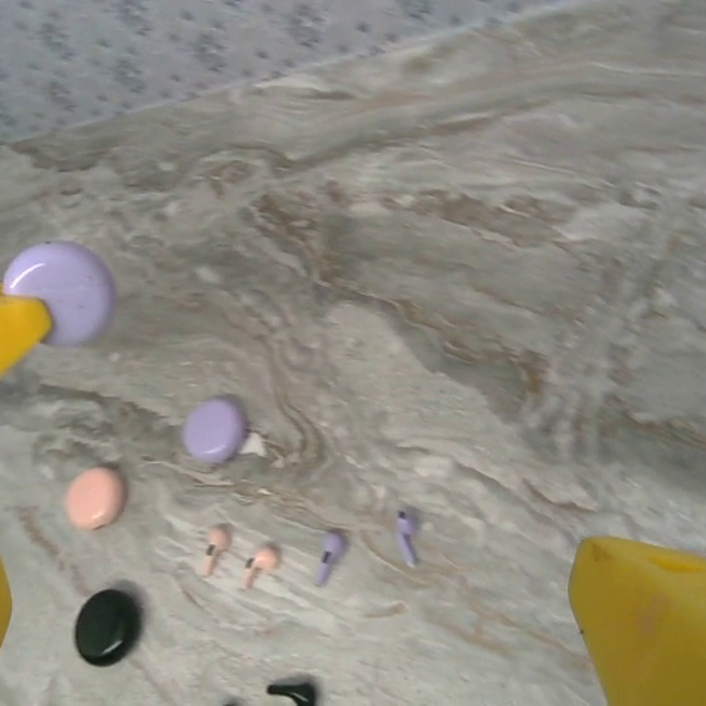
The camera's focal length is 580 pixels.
1. A person faces the camera. To push the pinkish disc at [94, 497] toward the lilac disc at [214, 430], which way should they slide it, their left or right?
Options: right | left
left
2. Sweeping across the image from its left edge, which of the pinkish disc at [94, 497] or the lilac disc at [214, 430] would the gripper draw level with first?
Options: the pinkish disc | the lilac disc
the pinkish disc
3. Does hugging the left side of the frame give less or more clearance from the black disc at [108, 625] than hugging the right side?
Options: more | less
less
4. Trimming the image upward from its lower edge, which of the black disc at [108, 625] or the pinkish disc at [94, 497] is the first to be trimmed off?
Options: the black disc | the pinkish disc
the black disc
